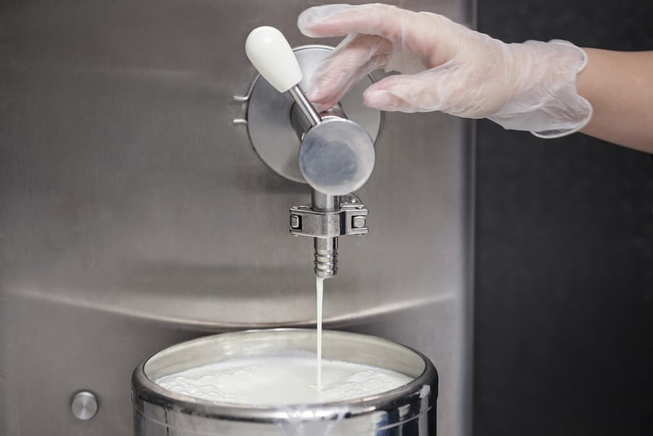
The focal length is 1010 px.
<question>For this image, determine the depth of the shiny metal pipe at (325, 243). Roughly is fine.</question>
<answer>90 centimetres.</answer>
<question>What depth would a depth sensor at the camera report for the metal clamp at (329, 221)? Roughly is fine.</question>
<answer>I'd estimate 88 centimetres.</answer>
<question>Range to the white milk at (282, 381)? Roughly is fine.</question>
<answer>94 centimetres.</answer>
